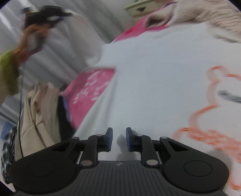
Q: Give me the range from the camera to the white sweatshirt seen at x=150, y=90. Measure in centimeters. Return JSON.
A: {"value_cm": 20.5}
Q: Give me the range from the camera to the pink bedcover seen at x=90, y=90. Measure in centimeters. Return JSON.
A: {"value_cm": 33.2}
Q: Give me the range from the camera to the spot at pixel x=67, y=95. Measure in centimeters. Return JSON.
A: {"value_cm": 41.2}
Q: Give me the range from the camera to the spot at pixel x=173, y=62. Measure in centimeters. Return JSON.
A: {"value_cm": 20.9}
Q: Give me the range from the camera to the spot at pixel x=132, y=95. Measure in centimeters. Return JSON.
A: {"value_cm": 22.2}
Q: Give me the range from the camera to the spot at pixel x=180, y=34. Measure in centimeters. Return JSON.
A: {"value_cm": 25.0}
